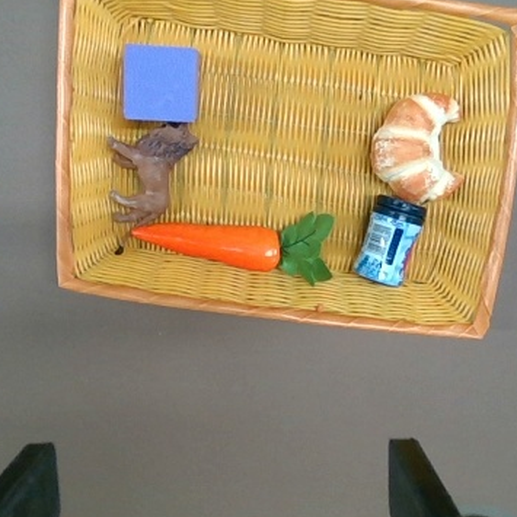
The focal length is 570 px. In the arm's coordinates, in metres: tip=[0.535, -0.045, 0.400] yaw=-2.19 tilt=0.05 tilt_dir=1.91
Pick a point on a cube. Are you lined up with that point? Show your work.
Cube: at (160, 73)
Spot straight below the gripper: (258, 246)
Error right in the picture ≈ -0.078 m
Error up in the picture ≈ 0.152 m
Picture right, in the arm's axes = (cos(yaw), sin(yaw)) = (cos(-2.19), sin(-2.19)) = (-0.580, -0.814)
Picture up, in the arm's axes = (-sin(yaw), cos(yaw)) = (0.814, -0.580)
Move = error right × picture right + error up × picture up = -0.078 × (-0.580, -0.814) + 0.152 × (0.814, -0.580) = (0.169, -0.025) m
Goal = tip + move = (0.535, -0.045) + (0.169, -0.025) = (0.704, -0.070) m
Length of the move = √(0.169² + (-0.025)²) = 0.171 m
Lined up (within 0.02 m)? 0.171 ≥ 0.02, so no
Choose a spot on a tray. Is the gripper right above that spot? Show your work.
Tray: at (306, 60)
Spot straight below the gripper: (258, 246)
Error right in the picture ≈ 0.046 m
Error up in the picture ≈ 0.172 m
Picture right, in the arm's axes = (cos(yaw), sin(yaw)) = (cos(-2.19), sin(-2.19)) = (-0.580, -0.814)
Picture up, in the arm's axes = (-sin(yaw), cos(yaw)) = (0.814, -0.580)
Move = error right × picture right + error up × picture up = 0.046 × (-0.580, -0.814) + 0.172 × (0.814, -0.580) = (0.113, -0.137) m
Goal = tip + move = (0.535, -0.045) + (0.113, -0.137) = (0.648, -0.182) m
Length of the move = √(0.113² + (-0.137)²) = 0.178 m
Lined up (within 0.02 m)? 0.178 ≥ 0.02, so no
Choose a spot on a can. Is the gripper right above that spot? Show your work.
Can: at (396, 220)
Spot straight below the gripper: (258, 246)
Error right in the picture ≈ 0.125 m
Error up in the picture ≈ 0.025 m
Picture right, in the arm's axes = (cos(yaw), sin(yaw)) = (cos(-2.19), sin(-2.19)) = (-0.580, -0.814)
Picture up, in the arm's axes = (-sin(yaw), cos(yaw)) = (0.814, -0.580)
Move = error right × picture right + error up × picture up = 0.125 × (-0.580, -0.814) + 0.025 × (0.814, -0.580) = (-0.052, -0.116) m
Goal = tip + move = (0.535, -0.045) + (-0.052, -0.116) = (0.483, -0.161) m
Length of the move = √((-0.052)² + (-0.116)²) = 0.127 m
Lined up (within 0.02 m)? 0.127 ≥ 0.02, so no
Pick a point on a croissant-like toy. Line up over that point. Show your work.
Croissant-like toy: at (407, 143)
Spot straight below the gripper: (258, 246)
Error right in the picture ≈ 0.133 m
Error up in the picture ≈ 0.093 m
Picture right, in the arm's axes = (cos(yaw), sin(yaw)) = (cos(-2.19), sin(-2.19)) = (-0.580, -0.814)
Picture up, in the arm's axes = (-sin(yaw), cos(yaw)) = (0.814, -0.580)
Move = error right × picture right + error up × picture up = 0.133 × (-0.580, -0.814) + 0.093 × (0.814, -0.580) = (-0.001, -0.162) m
Goal = tip + move = (0.535, -0.045) + (-0.001, -0.162) = (0.534, -0.207) m
Length of the move = √((-0.001)² + (-0.162)²) = 0.162 m
Lined up already (within 0.02 m)? 0.162 ≥ 0.02, so no
